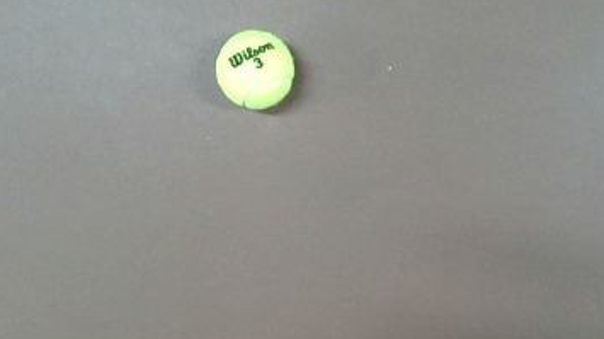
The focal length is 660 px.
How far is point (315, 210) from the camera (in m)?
0.65
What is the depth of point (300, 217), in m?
0.65
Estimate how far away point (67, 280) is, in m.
0.66
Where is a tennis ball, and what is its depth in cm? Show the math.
Position in the image: (256, 65)
Opposite edges: (228, 42), (283, 98)
Apparent size = √((283 − 228)² + (98 − 42)²) = 78 px
Actual size ≈ 6.7 cm
Depth = focal length × actual size ÷ apparent size = 660 × 6.7 ÷ 78 = 56.7 cm
